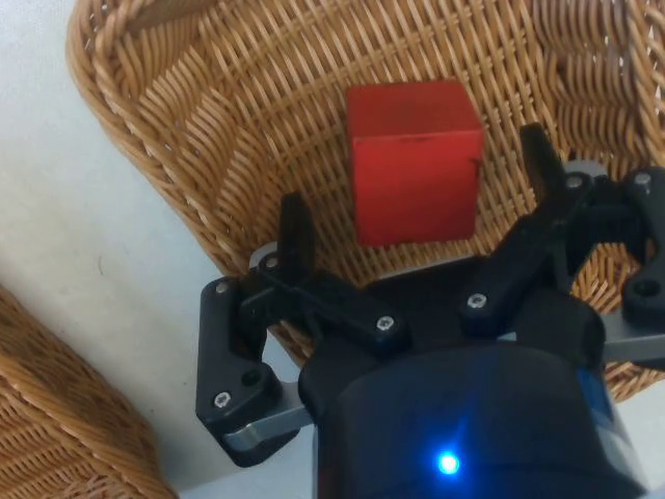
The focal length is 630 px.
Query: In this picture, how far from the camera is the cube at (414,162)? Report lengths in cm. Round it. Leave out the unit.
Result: 24
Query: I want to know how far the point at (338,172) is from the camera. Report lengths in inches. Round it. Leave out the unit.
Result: 12
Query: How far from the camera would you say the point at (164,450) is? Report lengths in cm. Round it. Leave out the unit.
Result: 44
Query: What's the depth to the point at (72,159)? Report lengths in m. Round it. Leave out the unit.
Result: 0.30
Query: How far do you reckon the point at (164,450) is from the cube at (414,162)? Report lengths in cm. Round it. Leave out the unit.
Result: 30
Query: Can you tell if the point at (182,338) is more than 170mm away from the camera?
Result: yes
